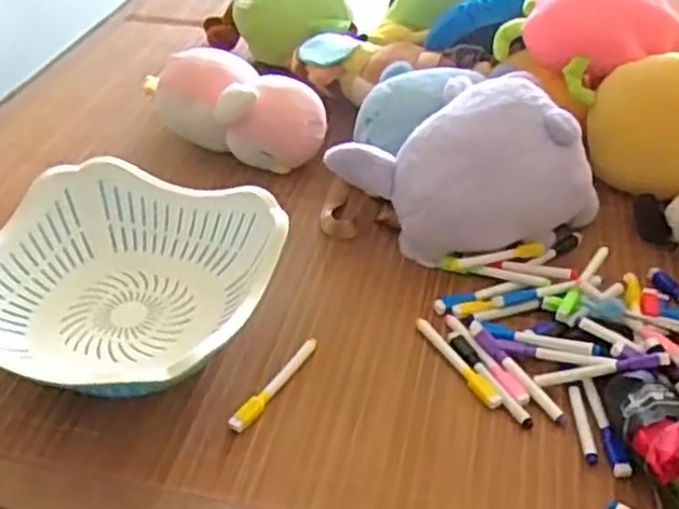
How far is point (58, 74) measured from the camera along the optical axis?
1111 millimetres

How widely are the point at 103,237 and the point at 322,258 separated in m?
0.223

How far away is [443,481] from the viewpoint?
579 millimetres

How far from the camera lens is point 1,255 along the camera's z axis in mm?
693

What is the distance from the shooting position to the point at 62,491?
1.920 feet

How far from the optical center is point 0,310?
668 millimetres

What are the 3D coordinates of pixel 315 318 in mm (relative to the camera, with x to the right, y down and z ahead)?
(-23, 61, 717)

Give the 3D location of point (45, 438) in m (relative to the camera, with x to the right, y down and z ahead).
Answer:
(-0.242, 0.152, 0.621)

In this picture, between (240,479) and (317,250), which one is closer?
(240,479)

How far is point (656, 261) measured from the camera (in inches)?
30.91

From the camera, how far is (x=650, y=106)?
31.85 inches

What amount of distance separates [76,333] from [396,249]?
13.01 inches

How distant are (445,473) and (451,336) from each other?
13.8cm

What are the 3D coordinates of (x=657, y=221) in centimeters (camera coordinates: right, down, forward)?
(34.4, -3.6, 81.5)

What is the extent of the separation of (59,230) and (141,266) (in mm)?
87

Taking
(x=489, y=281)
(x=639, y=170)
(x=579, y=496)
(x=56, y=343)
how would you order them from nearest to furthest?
1. (x=579, y=496)
2. (x=56, y=343)
3. (x=489, y=281)
4. (x=639, y=170)

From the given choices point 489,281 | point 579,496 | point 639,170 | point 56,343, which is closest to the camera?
point 579,496

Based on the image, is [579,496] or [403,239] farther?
[403,239]

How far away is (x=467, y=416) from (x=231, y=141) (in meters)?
0.441

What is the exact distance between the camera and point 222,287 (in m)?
0.712

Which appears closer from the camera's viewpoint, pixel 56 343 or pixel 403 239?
pixel 56 343

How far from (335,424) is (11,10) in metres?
1.624

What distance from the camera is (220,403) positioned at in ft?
2.090
